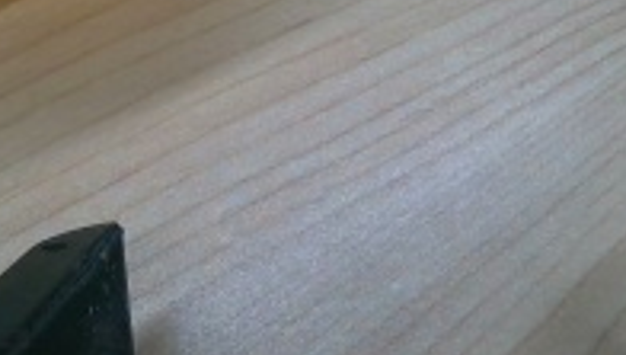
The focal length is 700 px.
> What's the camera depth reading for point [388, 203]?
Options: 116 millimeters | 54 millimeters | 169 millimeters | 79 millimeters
116 millimeters
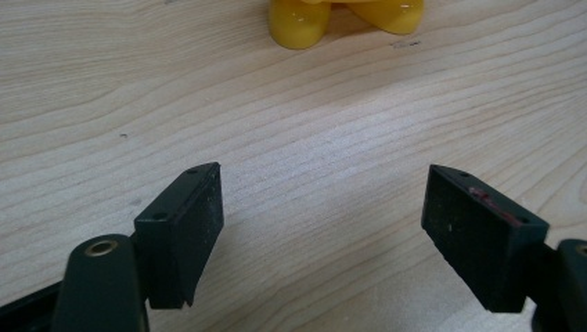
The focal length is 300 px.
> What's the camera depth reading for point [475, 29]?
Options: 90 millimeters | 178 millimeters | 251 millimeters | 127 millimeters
178 millimeters
